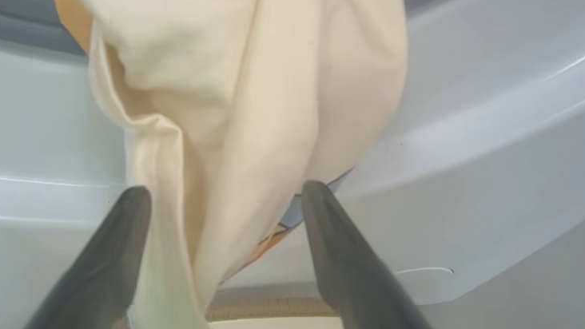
distance camera to pixel x=395, y=196: 231 mm
pixel x=537, y=110 depth from viewpoint: 197 mm
point-to-point distance pixel x=395, y=196–pixel x=541, y=1: 113 mm
pixel x=487, y=116 z distance from camera: 199 mm
pixel x=47, y=51 depth (from camera): 137 mm
range pixel x=537, y=110 to pixel x=494, y=48: 40 mm
viewer distance to pixel x=541, y=1: 166 mm
more remote of pixel x=532, y=216 and pixel x=494, y=48: pixel x=532, y=216
